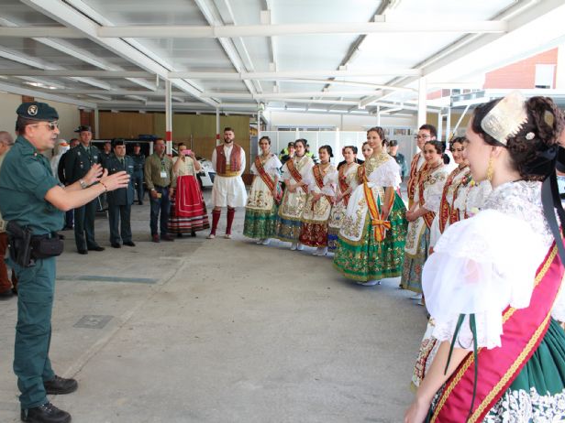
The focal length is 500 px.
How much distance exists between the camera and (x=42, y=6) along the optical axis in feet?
15.1

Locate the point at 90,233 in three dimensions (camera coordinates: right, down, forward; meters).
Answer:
(-2.48, 0.29, 6.43)

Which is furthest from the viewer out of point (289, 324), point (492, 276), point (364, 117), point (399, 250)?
point (364, 117)

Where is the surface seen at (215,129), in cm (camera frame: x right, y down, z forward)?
(-242, -295, 1792)

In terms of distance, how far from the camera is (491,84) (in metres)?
23.4

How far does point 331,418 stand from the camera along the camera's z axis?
2564 millimetres

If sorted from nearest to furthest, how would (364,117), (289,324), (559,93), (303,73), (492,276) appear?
(492,276), (289,324), (303,73), (559,93), (364,117)

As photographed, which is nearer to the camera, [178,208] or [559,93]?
[178,208]

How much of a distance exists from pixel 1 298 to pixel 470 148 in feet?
14.4

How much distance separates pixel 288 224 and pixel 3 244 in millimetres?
3597

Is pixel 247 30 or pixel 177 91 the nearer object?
pixel 247 30

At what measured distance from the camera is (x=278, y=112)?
2112 cm

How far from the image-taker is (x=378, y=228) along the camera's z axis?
4.84m

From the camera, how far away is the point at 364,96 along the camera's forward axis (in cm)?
1372

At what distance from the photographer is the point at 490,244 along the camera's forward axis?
1166mm

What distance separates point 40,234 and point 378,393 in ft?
6.54

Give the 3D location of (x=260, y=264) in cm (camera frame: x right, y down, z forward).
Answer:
(-26, 63, 601)

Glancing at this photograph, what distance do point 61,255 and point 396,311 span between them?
4.09 m

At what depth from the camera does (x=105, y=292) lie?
4671 millimetres

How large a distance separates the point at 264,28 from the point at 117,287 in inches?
127

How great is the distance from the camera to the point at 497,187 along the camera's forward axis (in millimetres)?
1289

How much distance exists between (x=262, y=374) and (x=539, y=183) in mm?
2217
